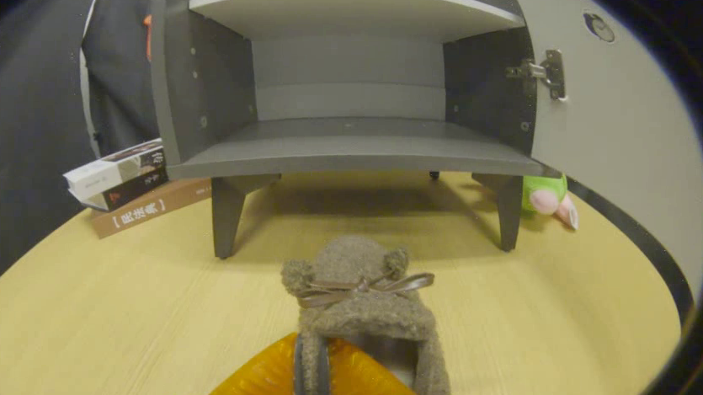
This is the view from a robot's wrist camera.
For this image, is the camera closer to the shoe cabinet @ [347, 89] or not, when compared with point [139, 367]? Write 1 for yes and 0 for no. 0
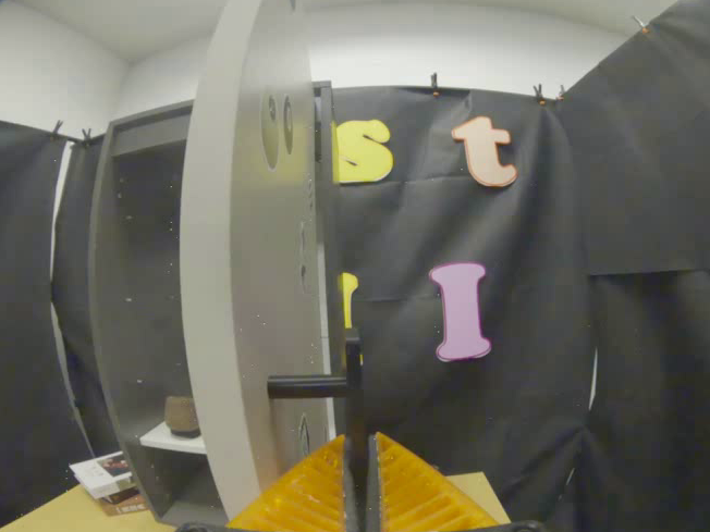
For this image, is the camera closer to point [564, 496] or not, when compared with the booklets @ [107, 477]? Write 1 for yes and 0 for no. 0
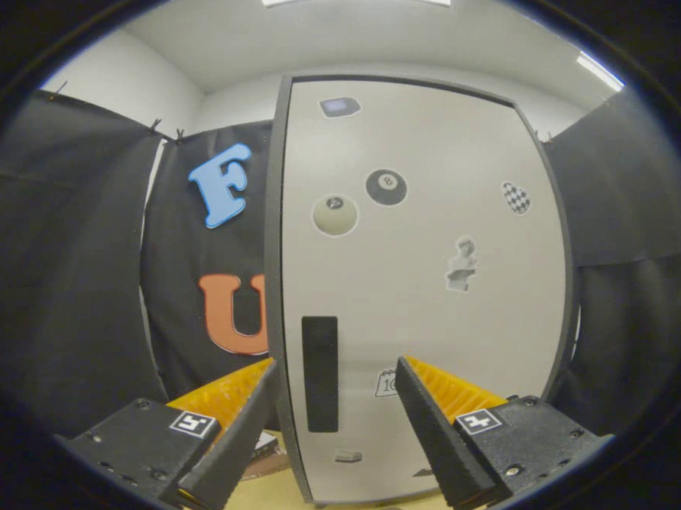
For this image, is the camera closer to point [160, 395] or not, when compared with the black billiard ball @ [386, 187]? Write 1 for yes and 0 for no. 0
